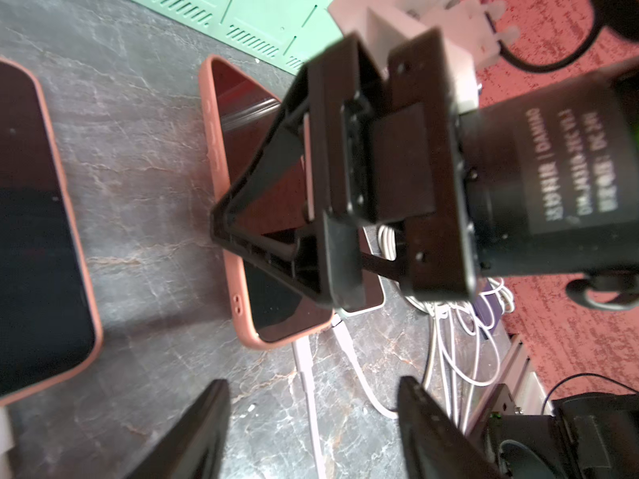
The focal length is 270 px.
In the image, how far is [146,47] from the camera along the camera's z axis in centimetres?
20.5

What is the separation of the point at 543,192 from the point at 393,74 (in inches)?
1.85

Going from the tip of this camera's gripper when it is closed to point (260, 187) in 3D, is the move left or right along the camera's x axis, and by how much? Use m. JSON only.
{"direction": "left", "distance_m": 0.021}

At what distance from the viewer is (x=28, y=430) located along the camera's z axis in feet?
0.327

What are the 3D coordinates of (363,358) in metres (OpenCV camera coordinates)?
(0.038, 0.098, 0.239)

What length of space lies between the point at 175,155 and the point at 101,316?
10.8 cm

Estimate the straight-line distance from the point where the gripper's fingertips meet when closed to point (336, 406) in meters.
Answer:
0.125

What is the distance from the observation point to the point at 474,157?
0.078m

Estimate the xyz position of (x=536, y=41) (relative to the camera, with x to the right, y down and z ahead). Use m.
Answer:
(0.425, -0.365, 0.536)

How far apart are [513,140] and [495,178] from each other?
0.011 meters

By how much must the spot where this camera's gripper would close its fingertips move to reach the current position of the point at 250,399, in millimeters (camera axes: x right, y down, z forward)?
(-39, 40, 65)

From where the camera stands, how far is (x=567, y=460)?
25.4 cm

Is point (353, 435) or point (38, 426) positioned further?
point (353, 435)

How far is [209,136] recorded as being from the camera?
13.1cm

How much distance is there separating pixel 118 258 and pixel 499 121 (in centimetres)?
17.6

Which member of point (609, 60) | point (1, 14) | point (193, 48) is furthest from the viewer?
point (609, 60)

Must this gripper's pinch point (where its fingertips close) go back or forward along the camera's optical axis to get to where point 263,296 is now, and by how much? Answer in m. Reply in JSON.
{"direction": "forward", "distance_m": 0.028}

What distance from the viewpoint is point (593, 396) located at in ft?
0.873

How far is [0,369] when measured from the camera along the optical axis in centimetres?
9.5

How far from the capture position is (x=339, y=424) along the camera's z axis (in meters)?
0.196

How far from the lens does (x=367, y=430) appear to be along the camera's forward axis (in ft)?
0.696

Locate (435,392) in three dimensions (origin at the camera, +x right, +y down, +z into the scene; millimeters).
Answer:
(124, 153, 293)

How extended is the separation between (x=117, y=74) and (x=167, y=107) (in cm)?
3.3

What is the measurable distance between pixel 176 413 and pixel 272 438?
0.059m

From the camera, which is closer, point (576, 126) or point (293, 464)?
point (576, 126)

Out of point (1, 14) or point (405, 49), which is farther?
point (1, 14)

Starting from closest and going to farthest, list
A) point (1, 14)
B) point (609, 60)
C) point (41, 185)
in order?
point (41, 185), point (1, 14), point (609, 60)
